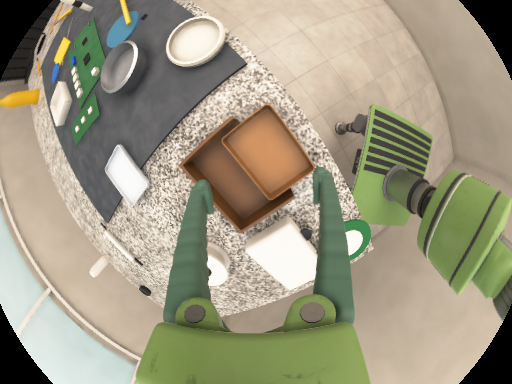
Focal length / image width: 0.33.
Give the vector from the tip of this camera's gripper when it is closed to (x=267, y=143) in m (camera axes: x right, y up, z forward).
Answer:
(0.018, 0.101, 0.134)

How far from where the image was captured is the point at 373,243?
133.0cm

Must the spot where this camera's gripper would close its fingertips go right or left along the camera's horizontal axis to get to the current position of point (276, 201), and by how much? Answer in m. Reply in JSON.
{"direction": "right", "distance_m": 0.041}

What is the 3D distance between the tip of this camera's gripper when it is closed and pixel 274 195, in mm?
162

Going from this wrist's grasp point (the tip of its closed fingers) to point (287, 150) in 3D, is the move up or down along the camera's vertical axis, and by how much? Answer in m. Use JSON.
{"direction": "up", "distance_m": 0.087}

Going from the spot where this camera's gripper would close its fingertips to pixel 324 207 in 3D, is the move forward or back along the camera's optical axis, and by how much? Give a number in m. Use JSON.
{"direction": "back", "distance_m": 0.107}

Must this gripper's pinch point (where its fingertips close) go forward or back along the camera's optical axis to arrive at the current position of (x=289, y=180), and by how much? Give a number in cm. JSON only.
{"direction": "forward", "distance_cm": 16.3}

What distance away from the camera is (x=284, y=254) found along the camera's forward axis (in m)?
0.426

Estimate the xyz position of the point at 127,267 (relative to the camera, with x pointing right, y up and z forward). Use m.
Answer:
(-0.630, -0.370, 0.597)

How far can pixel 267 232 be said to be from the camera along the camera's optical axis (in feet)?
1.405

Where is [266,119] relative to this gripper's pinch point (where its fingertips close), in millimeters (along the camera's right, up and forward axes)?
(15, 152, 114)

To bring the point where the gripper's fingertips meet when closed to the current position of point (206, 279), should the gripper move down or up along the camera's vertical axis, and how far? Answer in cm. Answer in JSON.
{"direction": "down", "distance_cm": 6.5}

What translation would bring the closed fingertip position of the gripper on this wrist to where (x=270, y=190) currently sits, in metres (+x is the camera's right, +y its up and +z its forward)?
(0.027, -0.004, 0.176)

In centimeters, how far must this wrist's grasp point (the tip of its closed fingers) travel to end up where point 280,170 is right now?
16.9

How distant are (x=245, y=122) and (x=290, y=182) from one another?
6.75 inches

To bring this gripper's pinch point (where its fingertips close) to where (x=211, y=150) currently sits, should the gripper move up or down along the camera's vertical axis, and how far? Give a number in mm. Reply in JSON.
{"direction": "up", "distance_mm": 90}

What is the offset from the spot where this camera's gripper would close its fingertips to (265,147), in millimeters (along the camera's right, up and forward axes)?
(14, 93, 137)

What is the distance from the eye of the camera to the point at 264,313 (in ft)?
4.956

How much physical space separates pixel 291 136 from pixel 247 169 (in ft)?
0.407

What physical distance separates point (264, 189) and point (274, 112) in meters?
0.179
